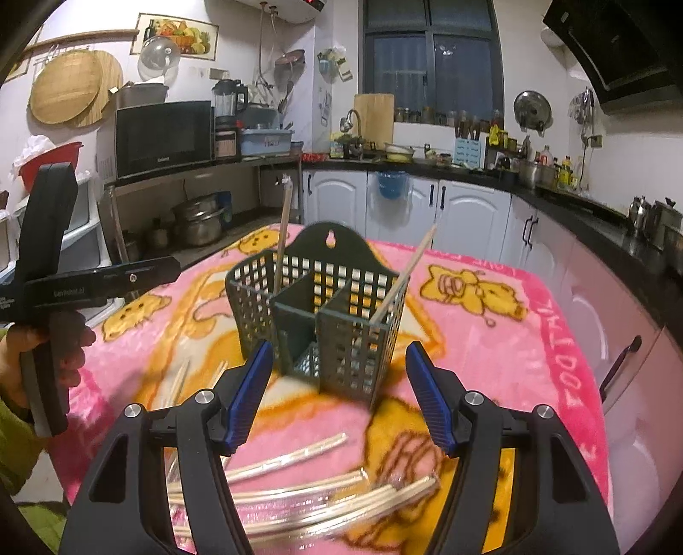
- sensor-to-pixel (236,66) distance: 45.6 in.
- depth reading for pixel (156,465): 2.0 in.
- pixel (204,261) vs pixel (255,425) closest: Pixel (255,425).
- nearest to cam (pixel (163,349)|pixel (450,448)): Pixel (450,448).
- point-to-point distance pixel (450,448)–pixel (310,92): 81.3 in.
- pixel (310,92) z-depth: 60.7 in.
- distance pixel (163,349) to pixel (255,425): 7.5 in.
